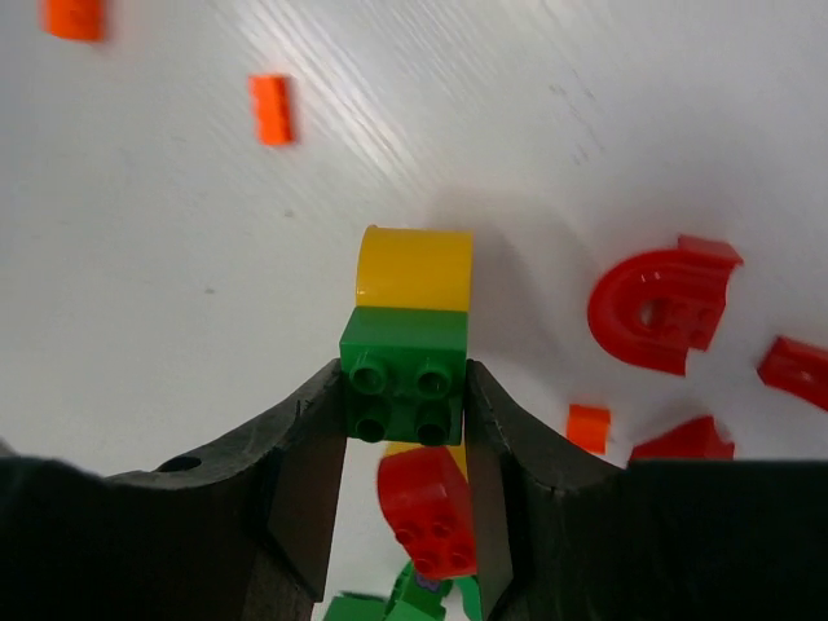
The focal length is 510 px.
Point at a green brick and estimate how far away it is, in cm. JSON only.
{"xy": [404, 356], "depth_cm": 12.3}
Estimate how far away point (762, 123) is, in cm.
14.9
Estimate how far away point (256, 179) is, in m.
0.201
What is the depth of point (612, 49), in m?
0.151
